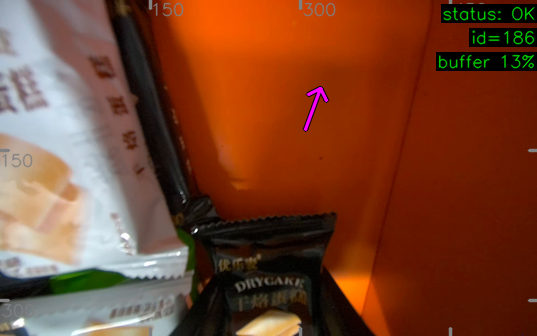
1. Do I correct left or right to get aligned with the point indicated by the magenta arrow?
right
